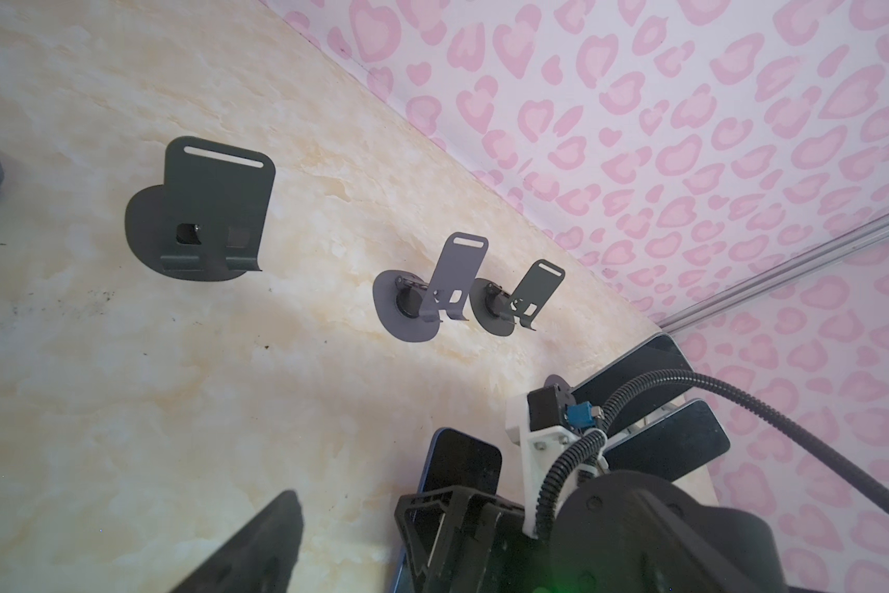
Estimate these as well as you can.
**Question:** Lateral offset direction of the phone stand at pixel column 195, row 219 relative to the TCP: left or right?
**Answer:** left

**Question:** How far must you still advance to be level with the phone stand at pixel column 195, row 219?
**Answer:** 16.9 centimetres

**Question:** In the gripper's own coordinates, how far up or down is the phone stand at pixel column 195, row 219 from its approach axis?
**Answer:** 3.6 centimetres up

